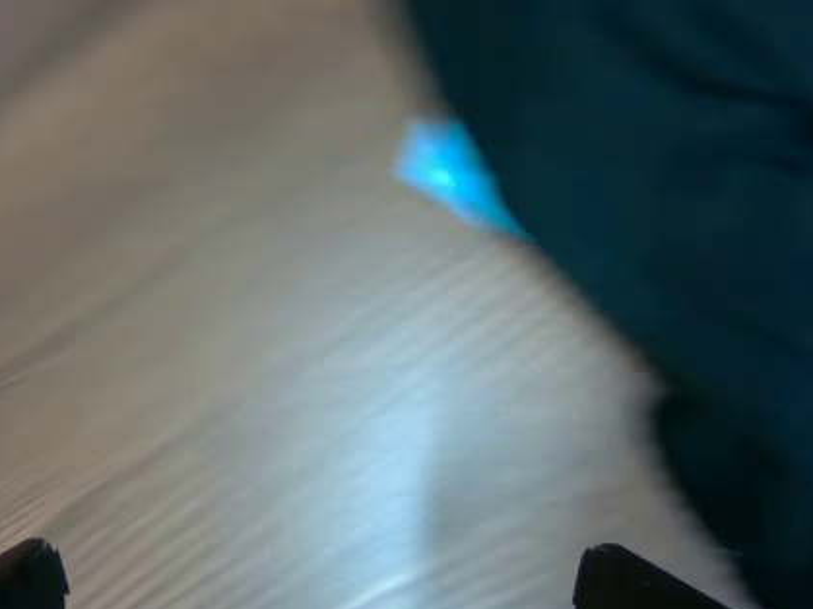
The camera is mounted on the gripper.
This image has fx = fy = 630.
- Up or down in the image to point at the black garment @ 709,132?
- Up.
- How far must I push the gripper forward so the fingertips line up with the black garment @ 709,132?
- 20.0 cm.
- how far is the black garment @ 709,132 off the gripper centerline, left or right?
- 16.0 cm right.
